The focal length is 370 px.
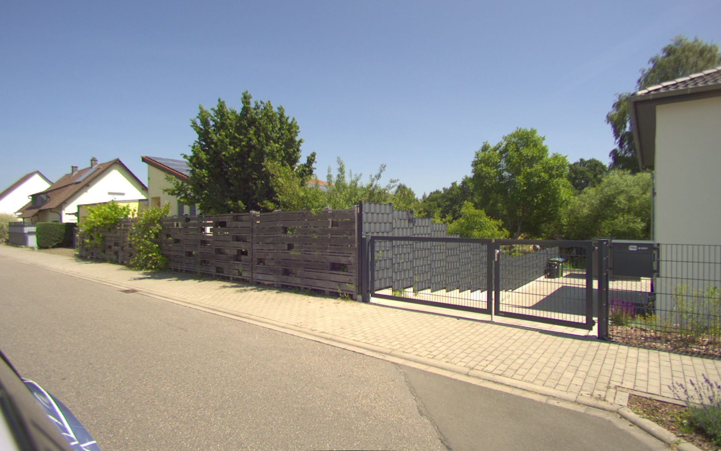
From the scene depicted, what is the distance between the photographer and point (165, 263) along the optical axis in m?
12.8

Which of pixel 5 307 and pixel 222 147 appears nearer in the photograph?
pixel 5 307

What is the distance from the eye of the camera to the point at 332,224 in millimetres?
8192

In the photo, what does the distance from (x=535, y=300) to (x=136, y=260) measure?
15665 millimetres

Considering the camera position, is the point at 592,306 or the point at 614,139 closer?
the point at 592,306

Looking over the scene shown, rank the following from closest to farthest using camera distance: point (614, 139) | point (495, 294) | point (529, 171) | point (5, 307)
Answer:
point (5, 307)
point (495, 294)
point (529, 171)
point (614, 139)

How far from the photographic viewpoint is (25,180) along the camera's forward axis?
7054cm

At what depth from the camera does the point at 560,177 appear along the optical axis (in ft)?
107

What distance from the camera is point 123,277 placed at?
38.9ft

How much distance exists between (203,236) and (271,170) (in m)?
4.03

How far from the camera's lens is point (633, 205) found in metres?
26.8

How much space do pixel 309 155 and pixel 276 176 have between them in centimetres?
260

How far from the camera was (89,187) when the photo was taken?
37.3 metres

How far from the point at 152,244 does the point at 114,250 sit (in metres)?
3.85

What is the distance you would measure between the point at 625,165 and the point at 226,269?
4074cm

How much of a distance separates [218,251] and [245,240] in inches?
54.8

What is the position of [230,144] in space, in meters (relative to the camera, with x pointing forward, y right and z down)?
(10.56, -3.50, -2.19)

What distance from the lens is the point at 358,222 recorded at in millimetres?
7653

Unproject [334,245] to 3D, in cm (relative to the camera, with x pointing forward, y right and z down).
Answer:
(793, -44, 43)

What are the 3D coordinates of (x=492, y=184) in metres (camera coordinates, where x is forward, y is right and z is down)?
(32.89, 12.09, -3.38)

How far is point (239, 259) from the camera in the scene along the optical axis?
411 inches

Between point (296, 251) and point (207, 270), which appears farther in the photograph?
point (207, 270)

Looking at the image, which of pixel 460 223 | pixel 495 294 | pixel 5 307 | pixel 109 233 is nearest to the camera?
pixel 5 307
